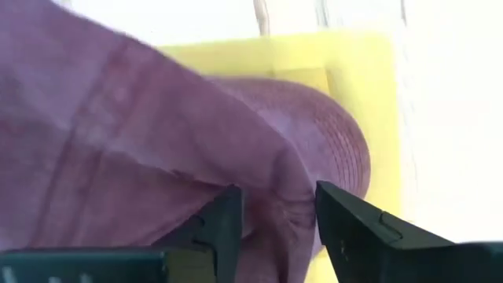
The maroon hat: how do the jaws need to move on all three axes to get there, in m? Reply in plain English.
Roughly 0.066 metres to the left, 0.007 metres up and 0.018 metres forward.

